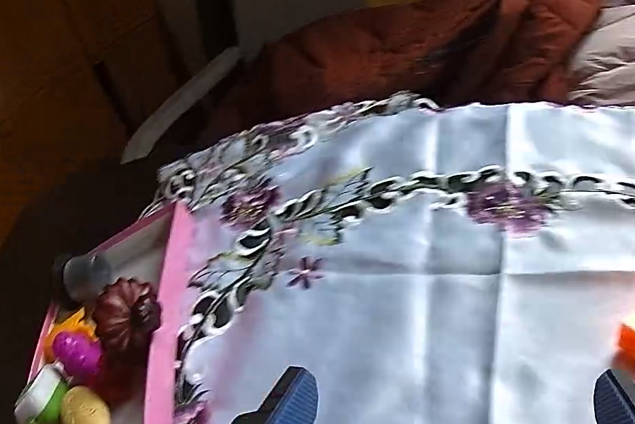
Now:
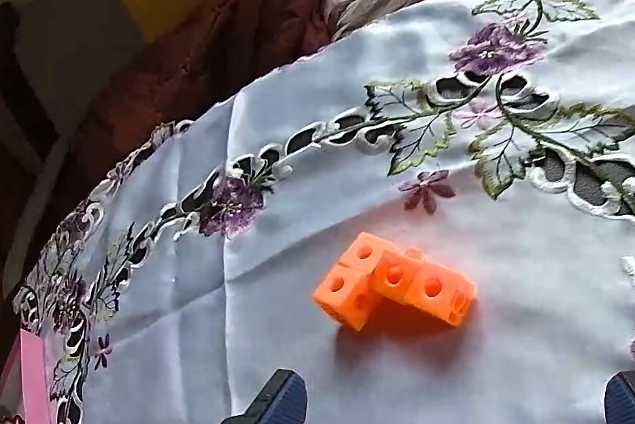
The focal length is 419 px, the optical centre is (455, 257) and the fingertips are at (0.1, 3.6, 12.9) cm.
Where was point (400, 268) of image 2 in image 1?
out of view
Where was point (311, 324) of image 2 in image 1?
[589, 344]
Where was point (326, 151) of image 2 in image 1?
[613, 205]
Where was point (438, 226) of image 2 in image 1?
out of view
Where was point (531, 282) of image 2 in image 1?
out of view
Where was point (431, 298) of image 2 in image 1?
out of view
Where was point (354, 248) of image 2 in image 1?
out of view
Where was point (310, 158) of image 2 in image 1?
[597, 204]
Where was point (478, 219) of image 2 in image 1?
out of view
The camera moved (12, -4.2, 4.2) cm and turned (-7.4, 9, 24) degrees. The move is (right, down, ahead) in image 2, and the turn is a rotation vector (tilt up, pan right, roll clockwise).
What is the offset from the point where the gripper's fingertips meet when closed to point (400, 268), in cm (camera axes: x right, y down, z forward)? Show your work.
Same point in image 1: out of view, so can't triangulate
Depth ≈ 17.7 cm
Right of the camera = (x - centre x) · depth / focal length = (400 - 455) · 17.7 / 419 = -2.3 cm
Down from the camera = (y - centre y) · depth / focal length = (268 - 257) · 17.7 / 419 = 0.5 cm
Offset = (right, down, depth) - fingertips = (-2.3, 0.5, 17.7) - (0.1, 3.6, 12.9) = (-2.4, -3.1, 4.8) cm
Is that point where the fingertips would close? no
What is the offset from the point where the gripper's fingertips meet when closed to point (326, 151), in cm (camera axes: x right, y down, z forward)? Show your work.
Same point in image 1: (613, 205)
Lens distortion: too large to triangulate
Depth ≈ 25.4 cm
Right of the camera ≈ -8.3 cm
Down from the camera ≈ -6.8 cm
Offset = (right, down, depth) - fingertips = (-8.3, -6.8, 25.4) - (0.1, 3.6, 12.9) = (-8.4, -10.4, 12.5) cm
Is that point where the fingertips would close? no
